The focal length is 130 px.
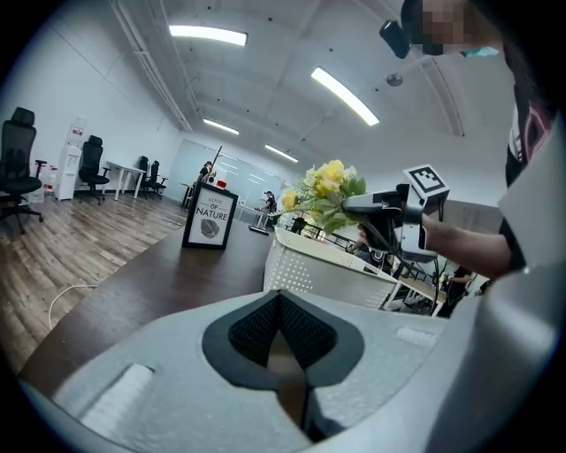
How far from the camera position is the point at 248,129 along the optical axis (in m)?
4.210

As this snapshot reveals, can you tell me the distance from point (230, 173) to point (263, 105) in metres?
2.558

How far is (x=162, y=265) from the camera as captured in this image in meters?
0.231

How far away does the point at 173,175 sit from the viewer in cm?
392.5

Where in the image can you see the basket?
[323,266]

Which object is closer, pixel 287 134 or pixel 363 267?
pixel 363 267

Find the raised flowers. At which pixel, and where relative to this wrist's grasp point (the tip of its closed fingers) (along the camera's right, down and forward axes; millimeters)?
[326,188], offset (82, -124, 139)

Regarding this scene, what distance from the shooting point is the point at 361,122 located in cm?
230.1

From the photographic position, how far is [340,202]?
242 mm

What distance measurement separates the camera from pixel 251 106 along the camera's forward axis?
122.18 inches

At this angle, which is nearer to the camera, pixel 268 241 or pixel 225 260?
pixel 225 260

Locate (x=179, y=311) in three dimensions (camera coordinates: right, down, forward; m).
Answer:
(-0.159, 0.137, 0.158)

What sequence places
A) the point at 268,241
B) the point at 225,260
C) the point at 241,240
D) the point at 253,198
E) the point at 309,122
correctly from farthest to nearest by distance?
the point at 253,198 → the point at 309,122 → the point at 268,241 → the point at 241,240 → the point at 225,260

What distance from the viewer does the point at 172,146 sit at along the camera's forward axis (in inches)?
142.40

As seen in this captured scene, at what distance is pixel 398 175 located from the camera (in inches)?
84.53

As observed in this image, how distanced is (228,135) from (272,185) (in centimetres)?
258.9

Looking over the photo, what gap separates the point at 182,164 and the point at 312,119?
14.933 ft

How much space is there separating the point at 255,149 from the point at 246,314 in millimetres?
5559

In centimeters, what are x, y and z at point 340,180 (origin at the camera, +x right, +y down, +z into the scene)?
(12.0, -8.9, 24.9)
